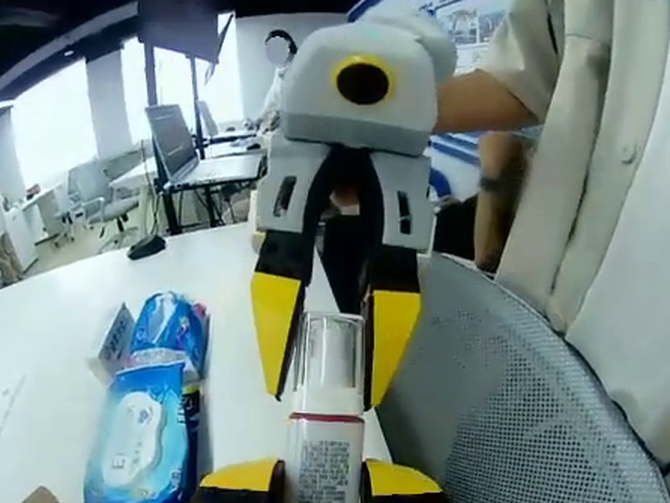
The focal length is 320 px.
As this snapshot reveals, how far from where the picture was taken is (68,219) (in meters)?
2.906

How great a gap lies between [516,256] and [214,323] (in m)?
0.399

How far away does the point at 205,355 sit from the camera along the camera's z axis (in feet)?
1.228

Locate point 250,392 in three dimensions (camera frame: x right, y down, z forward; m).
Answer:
(-0.096, 0.157, 0.322)

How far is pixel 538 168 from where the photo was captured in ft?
0.731

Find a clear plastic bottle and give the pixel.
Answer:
[320, 487]

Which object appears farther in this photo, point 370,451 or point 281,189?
point 370,451

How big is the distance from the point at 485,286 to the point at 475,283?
12 mm

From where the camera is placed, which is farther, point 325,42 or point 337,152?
point 337,152

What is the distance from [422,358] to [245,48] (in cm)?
413.8

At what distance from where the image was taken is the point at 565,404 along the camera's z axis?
0.535 ft

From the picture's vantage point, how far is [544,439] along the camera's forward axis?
0.165 metres

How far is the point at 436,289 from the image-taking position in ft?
0.995

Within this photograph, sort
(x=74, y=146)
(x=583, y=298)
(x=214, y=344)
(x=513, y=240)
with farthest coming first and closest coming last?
(x=74, y=146) → (x=214, y=344) → (x=513, y=240) → (x=583, y=298)

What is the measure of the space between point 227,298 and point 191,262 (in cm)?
17.8

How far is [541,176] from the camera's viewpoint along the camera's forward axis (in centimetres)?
21.9

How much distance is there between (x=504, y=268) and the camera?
0.846 ft

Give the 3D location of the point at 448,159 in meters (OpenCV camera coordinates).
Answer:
(0.739, -0.629, 1.947)
